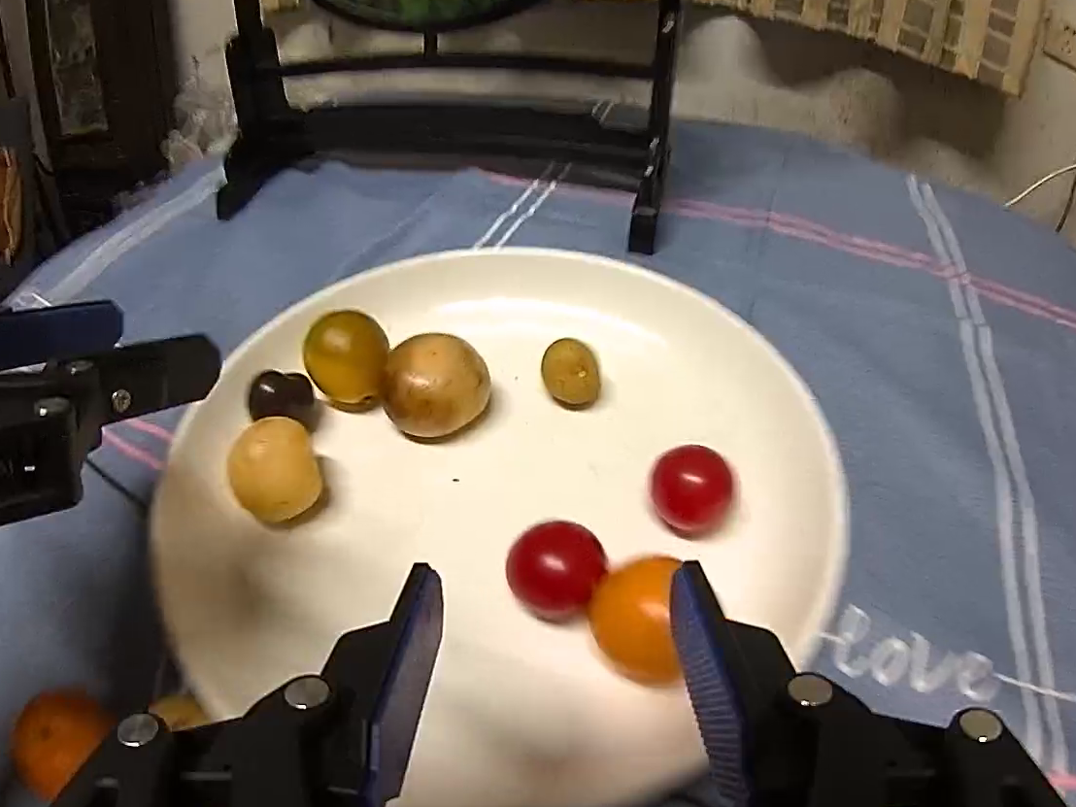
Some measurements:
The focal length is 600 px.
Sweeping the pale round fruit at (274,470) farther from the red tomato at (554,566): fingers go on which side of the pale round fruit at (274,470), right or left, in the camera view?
right
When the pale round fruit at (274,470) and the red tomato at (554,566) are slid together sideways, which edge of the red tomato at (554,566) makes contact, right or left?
left
